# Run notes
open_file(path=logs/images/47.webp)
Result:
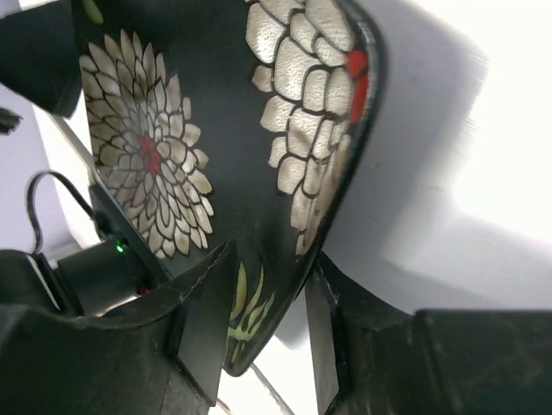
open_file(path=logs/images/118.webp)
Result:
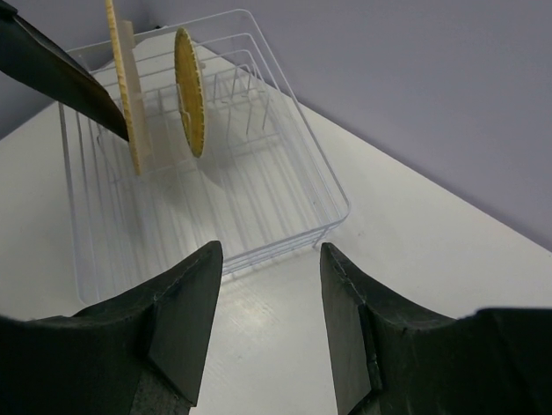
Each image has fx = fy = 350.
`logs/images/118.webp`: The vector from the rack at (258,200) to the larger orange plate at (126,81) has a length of 24.0 centimetres.
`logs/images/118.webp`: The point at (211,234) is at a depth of 50.0 centimetres.
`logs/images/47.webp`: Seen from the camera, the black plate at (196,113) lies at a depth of 16.6 centimetres.
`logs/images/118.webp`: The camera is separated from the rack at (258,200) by 52.4 centimetres.
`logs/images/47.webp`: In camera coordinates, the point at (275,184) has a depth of 13.8 centimetres.
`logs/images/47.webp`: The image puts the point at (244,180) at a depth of 15.3 centimetres.
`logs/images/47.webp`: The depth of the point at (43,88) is 20.9 centimetres.
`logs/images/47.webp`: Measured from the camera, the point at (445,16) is 8.1 centimetres away.
